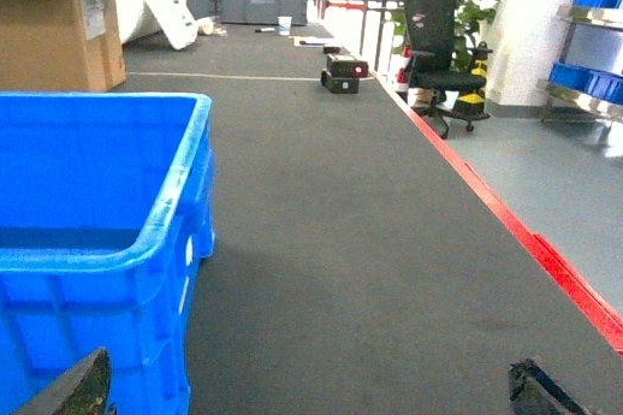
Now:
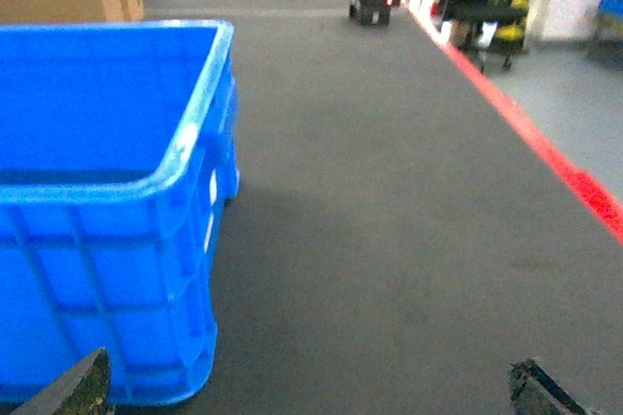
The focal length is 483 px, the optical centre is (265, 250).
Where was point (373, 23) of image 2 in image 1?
[343, 91]
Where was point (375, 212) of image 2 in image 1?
[345, 272]
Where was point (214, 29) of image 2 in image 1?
[193, 100]
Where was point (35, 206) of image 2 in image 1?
[17, 274]
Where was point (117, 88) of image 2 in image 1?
[97, 151]
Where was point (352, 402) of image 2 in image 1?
out of view
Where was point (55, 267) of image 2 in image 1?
[33, 332]
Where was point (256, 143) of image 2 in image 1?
[231, 203]
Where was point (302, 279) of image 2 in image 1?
[274, 339]
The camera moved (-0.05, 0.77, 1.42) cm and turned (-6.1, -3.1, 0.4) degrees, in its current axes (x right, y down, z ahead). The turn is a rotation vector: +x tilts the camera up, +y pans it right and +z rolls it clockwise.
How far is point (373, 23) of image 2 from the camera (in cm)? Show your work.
In image 1: (343, 91)
Lens distortion: small
Without the rotation = (343, 91) rotated by (6.1, 3.1, -0.4) degrees = (373, 29)
Shift in y = 29 - 23 = 6 px, too small to triangulate
Depth by eye: about 118.1 cm
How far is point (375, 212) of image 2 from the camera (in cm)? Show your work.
In image 1: (345, 272)
Lens distortion: small
Without the rotation = (345, 272) rotated by (6.1, 3.1, -0.4) degrees = (372, 220)
Shift in y = 220 - 212 = 8 px, too small to triangulate
Depth by eye: about 50.9 cm
